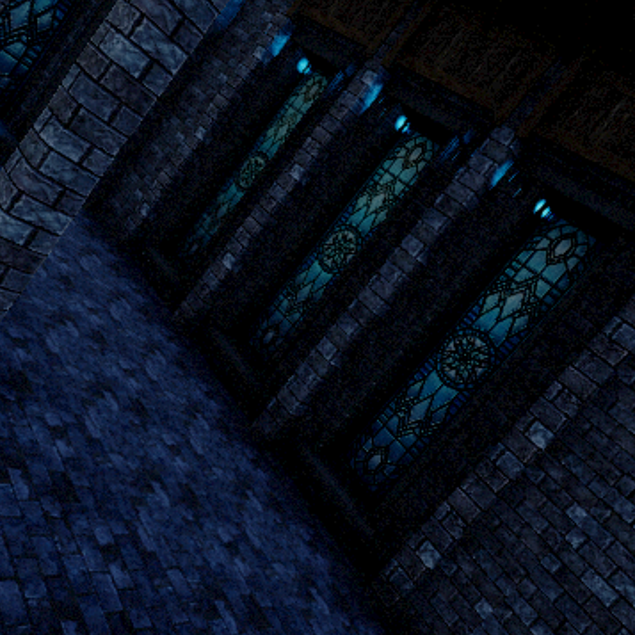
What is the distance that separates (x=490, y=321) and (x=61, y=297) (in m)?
6.07

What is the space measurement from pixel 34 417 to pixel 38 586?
2.02m

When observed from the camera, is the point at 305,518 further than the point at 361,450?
No

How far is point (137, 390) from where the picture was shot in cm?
758

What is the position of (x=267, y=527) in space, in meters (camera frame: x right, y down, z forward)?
(-0.58, 2.55, 6.79)

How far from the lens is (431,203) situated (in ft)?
27.9

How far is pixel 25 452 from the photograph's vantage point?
5.21m

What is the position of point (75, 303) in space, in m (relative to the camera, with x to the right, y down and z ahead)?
(-3.50, -0.18, 8.61)

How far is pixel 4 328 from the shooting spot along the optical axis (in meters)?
6.75

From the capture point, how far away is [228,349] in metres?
9.70

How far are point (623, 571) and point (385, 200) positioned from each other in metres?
6.24

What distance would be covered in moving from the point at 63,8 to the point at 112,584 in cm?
1078

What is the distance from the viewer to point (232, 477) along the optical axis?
23.8 feet

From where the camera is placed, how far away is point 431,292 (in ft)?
26.3

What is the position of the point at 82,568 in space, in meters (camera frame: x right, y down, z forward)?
(-1.82, 1.98, 4.49)

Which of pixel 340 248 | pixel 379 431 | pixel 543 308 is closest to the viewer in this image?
pixel 543 308

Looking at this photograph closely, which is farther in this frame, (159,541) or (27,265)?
(159,541)

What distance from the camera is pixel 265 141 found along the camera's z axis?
37.7 feet

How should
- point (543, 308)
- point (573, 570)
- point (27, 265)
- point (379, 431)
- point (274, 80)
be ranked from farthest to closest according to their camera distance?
1. point (274, 80)
2. point (379, 431)
3. point (543, 308)
4. point (573, 570)
5. point (27, 265)

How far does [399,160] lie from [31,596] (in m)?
7.79

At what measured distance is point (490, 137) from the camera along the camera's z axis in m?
7.95

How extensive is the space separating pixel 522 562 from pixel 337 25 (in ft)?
30.6

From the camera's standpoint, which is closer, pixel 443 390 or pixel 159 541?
pixel 159 541
